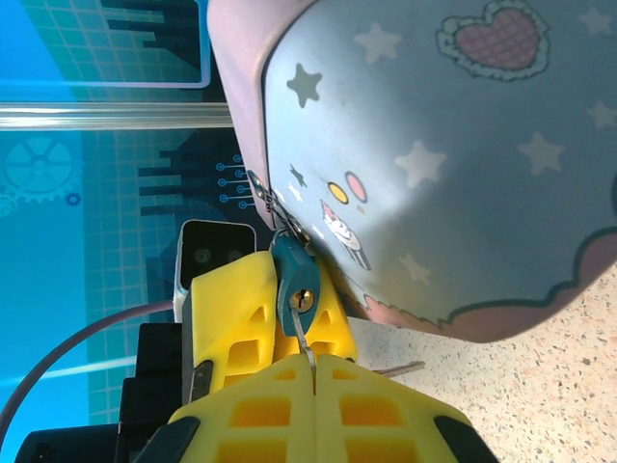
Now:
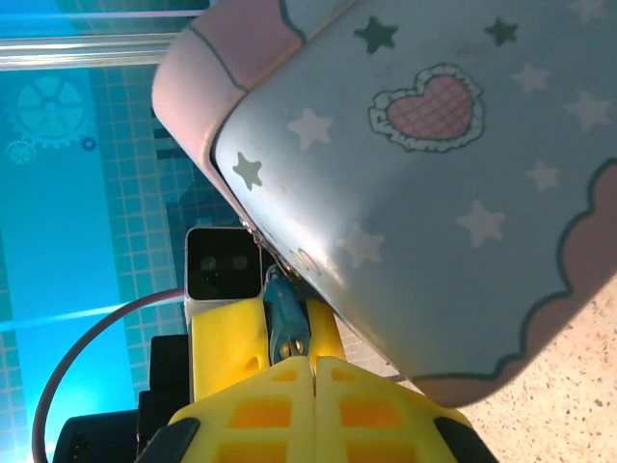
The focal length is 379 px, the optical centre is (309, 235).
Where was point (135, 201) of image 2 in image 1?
[114, 256]
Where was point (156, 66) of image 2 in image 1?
[147, 131]
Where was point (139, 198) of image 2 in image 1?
[118, 253]
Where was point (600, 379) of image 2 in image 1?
[584, 336]
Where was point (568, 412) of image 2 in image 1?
[560, 384]
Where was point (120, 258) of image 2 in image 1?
[92, 315]
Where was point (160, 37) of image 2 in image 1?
[153, 105]
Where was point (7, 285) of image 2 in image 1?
out of view
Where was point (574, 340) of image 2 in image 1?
hidden
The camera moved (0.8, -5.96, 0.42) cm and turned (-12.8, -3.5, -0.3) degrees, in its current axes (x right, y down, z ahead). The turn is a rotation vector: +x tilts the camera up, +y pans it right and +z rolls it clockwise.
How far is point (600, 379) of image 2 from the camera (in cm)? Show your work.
Same point in image 1: (584, 336)
Lens distortion: small
With the camera's turn undone = (584, 336) rotated by (12.8, 3.5, 0.3) degrees = (610, 253)
Disparity in y = 253 - 379 = -126 px
Pixels from centre = 253 - 235 = 18 px
Depth = (focal length * move down - pixels from centre * move ahead) / disparity = (379 * (-5.96) - 18 * 0.42) / (-126) = (-2258.84 - 7.56) / (-126) = -2266.4 / (-126) = 18.0 cm
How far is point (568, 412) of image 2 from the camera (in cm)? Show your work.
Same point in image 1: (560, 384)
Lens distortion: small
With the camera's turn undone = (560, 384) rotated by (12.8, 3.5, 0.3) degrees = (577, 298)
Disparity in y = 298 - 412 = -114 px
Pixels from centre = 298 - 235 = 63 px
Depth = (focal length * move down - pixels from centre * move ahead) / disparity = (379 * (-5.96) - 63 * 0.42) / (-114) = (-2258.84 - 26.46) / (-114) = -2285.3 / (-114) = 20.0 cm
